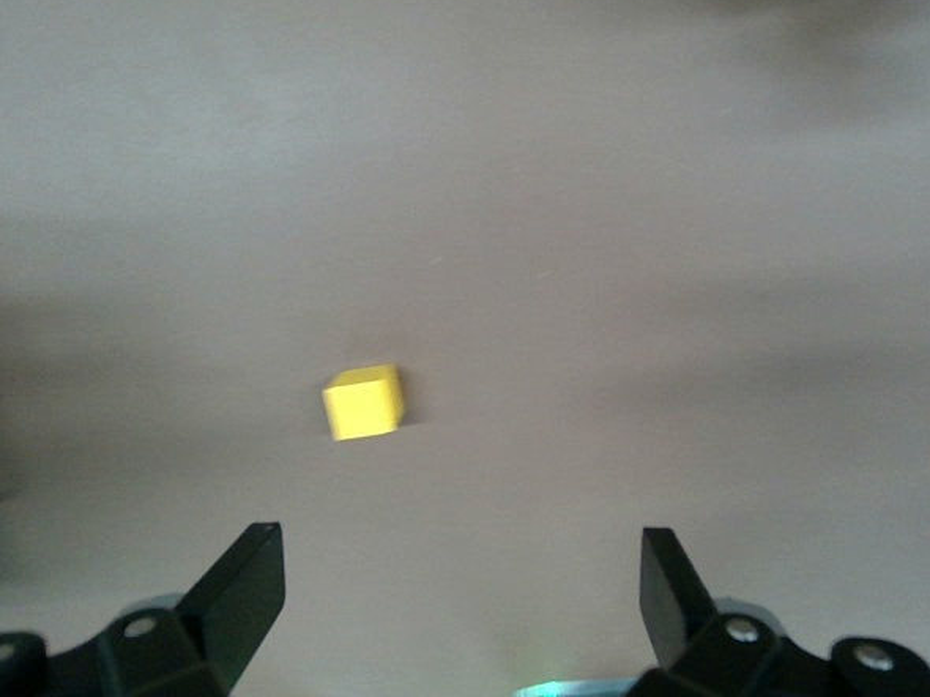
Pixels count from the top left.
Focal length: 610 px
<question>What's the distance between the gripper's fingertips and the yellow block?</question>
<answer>38.6 centimetres</answer>
